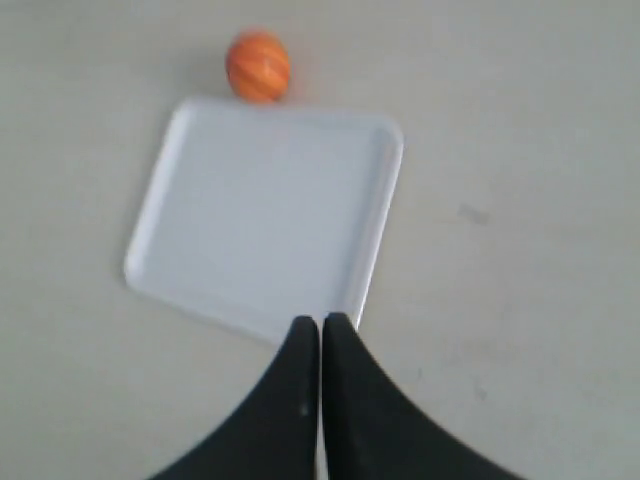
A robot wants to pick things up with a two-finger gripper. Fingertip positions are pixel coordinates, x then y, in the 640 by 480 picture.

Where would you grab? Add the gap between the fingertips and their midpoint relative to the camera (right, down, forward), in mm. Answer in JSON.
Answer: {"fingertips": [[231, 104], [293, 40]], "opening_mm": 86, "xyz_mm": [-55, -142, 479]}

